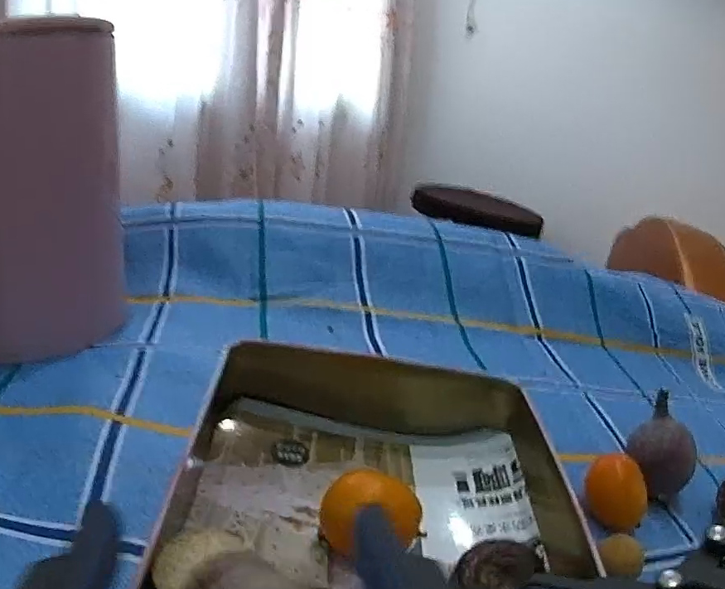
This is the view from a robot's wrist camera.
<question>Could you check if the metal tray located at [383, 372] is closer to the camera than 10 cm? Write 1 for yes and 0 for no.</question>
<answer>0</answer>
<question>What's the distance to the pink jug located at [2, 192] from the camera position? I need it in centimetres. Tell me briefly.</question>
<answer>The range from the camera to the pink jug located at [2, 192] is 22.4 cm.</answer>
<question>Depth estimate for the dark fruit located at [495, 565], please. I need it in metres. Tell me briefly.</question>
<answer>From the viewpoint of this photo, the dark fruit located at [495, 565] is 0.159 m away.</answer>
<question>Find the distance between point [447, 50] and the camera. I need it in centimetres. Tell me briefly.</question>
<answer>The range from the camera to point [447, 50] is 242.4 cm.</answer>
